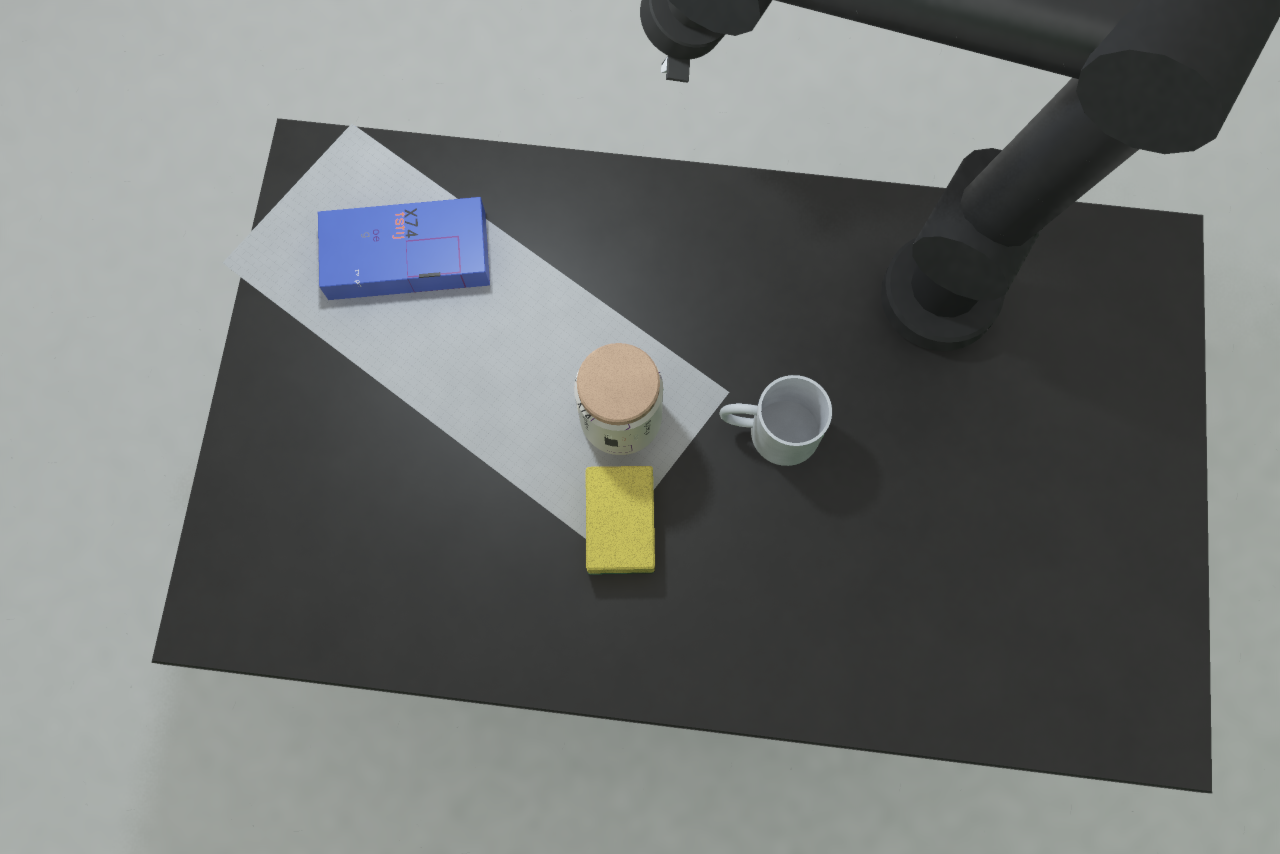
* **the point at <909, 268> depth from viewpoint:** 4.1 feet
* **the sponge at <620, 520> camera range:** 3.8 feet
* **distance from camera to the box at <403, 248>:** 4.1 feet
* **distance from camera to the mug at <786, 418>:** 4.0 feet
